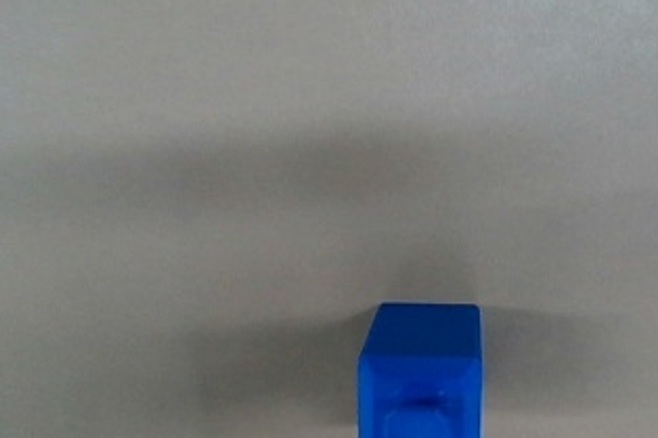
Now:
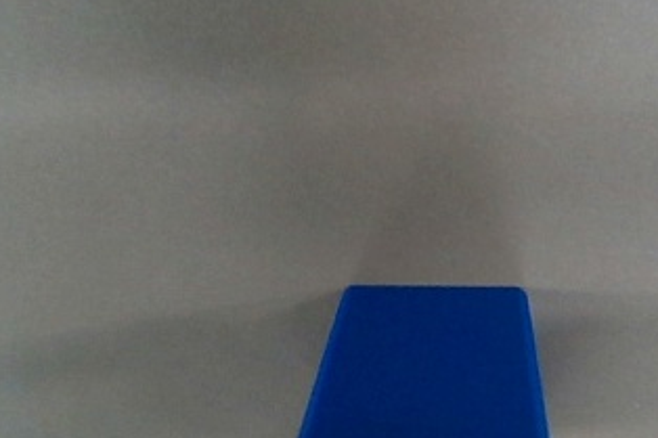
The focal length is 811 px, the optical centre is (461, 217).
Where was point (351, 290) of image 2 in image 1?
[383, 304]
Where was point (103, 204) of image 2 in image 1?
[252, 255]
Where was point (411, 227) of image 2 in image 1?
[416, 269]
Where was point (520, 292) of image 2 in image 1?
[475, 306]
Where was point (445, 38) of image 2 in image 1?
[435, 170]
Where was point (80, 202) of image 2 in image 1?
[240, 254]
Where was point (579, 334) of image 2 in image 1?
[508, 332]
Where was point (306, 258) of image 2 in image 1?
[359, 287]
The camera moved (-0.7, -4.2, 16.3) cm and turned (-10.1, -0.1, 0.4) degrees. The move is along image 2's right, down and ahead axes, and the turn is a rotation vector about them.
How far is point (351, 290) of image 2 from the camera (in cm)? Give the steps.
In image 1: (383, 304)
Lens distortion: small
With the camera's turn undone = (383, 304) rotated by (10.1, 0.1, -0.4) degrees = (385, 161)
Parallax in y = 161 - 290 = -129 px
Pixels from centre = 161 - 217 = -56 px
Depth = (focal length * move down - pixels from centre * move ahead) / parallax = (811 * (-4.2) - (-56) * 16.3) / (-129) = (-3406.2 - (-912.8)) / (-129) = -2493.4 / (-129) = 19.3 cm
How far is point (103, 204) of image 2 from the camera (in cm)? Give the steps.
In image 1: (252, 255)
Lens distortion: small
With the camera's turn undone = (252, 255) rotated by (10.1, 0.1, -0.4) degrees = (252, 113)
Parallax in x = 252 - 103 = 149 px
Pixels from centre = 252 - 461 = -209 px
Depth = (focal length * move right - pixels from centre * move ahead) / parallax = (811 * (-0.7) - (-209) * 16.3) / 149 = (-567.7 - (-3406.7)) / 149 = 2839 / 149 = 19.1 cm
